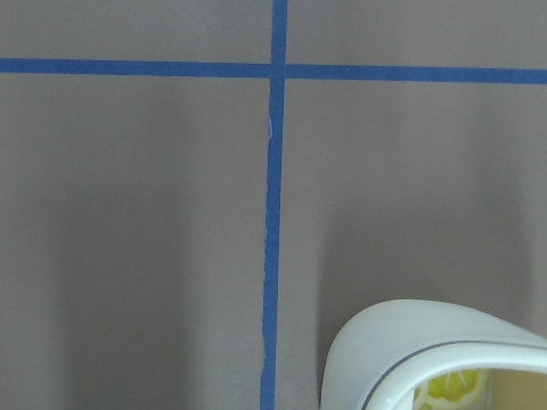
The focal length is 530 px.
- the bowl seen at (384, 367) z-depth: 9.6 inches.
- the surface at (435, 160) depth: 14.4 inches.
- the bowl seen at (384, 367) distance from the surface at (101, 362): 8.2 inches.
